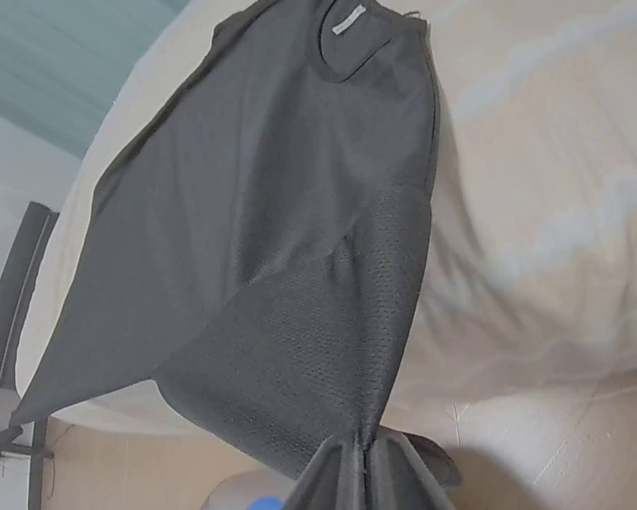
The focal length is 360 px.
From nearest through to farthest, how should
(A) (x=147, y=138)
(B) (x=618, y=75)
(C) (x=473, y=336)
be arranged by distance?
1. (B) (x=618, y=75)
2. (C) (x=473, y=336)
3. (A) (x=147, y=138)

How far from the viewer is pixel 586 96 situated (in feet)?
0.369

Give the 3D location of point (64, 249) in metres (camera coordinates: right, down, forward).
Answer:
(-0.588, -0.011, 0.750)

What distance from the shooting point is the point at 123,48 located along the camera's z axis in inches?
67.45

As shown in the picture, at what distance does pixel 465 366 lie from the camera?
0.625 feet

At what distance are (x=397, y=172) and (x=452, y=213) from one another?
0.100ft

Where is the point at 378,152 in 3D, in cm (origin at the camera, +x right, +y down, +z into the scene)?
(2.9, -5.1, 17.3)

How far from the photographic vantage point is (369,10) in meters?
0.245

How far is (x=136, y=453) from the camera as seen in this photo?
3.708ft

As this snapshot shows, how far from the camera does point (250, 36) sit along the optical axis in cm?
41.4

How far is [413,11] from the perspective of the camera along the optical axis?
0.690 feet

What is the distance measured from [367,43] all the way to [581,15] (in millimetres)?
137

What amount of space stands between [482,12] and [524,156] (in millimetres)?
105

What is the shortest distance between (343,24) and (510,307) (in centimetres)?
25.3

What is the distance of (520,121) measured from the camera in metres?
0.131

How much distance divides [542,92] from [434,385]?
0.183 meters

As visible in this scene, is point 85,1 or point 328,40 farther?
point 85,1

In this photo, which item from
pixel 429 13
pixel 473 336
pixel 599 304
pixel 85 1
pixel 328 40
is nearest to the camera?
pixel 599 304

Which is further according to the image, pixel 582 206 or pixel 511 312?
pixel 511 312

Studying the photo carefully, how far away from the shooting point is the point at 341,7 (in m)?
0.281

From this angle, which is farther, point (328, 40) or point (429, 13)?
point (328, 40)

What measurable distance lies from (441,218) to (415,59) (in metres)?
0.100

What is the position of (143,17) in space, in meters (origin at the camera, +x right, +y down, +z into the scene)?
(-0.921, -1.195, 1.561)
